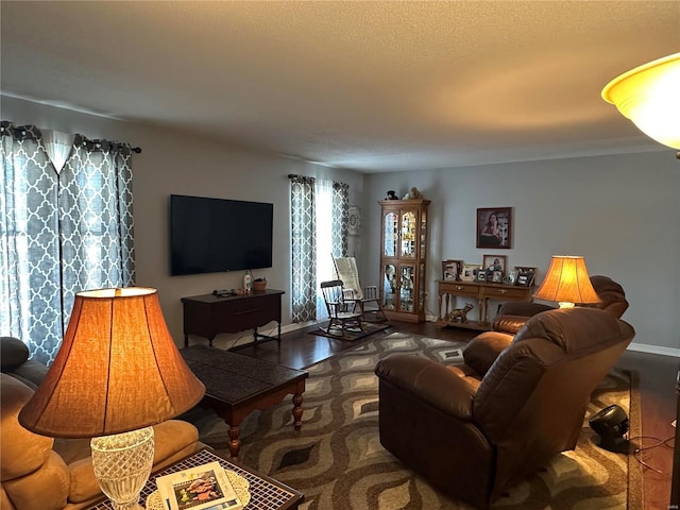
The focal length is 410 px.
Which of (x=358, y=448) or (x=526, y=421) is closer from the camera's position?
(x=526, y=421)

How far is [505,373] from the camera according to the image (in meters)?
1.77

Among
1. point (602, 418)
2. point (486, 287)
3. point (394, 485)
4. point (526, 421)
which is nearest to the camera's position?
point (526, 421)

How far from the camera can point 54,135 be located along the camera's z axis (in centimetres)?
334

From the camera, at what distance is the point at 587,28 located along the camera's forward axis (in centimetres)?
199

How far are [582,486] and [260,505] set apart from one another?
6.34ft

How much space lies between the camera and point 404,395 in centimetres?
226

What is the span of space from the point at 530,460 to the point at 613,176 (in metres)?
4.37

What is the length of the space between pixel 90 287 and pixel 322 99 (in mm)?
2570

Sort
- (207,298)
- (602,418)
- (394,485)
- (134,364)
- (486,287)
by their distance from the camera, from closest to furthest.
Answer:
(134,364) < (394,485) < (602,418) < (207,298) < (486,287)

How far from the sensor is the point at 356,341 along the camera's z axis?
520cm

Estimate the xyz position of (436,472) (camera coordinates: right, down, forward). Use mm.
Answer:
(495, 1119, 2133)

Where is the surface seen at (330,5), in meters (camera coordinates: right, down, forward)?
(-0.04, -1.09, 1.81)

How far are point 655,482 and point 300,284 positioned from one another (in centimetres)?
429

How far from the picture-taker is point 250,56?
235cm

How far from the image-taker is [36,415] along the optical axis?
3.26 feet

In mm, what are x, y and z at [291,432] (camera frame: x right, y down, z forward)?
(-333, 1226, 2854)

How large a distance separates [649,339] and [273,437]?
4.72 metres

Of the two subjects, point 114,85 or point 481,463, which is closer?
point 481,463

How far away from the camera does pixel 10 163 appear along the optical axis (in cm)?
311

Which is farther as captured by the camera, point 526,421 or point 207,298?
point 207,298

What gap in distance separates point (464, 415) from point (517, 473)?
19.6 inches

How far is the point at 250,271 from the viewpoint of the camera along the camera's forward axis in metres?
5.19
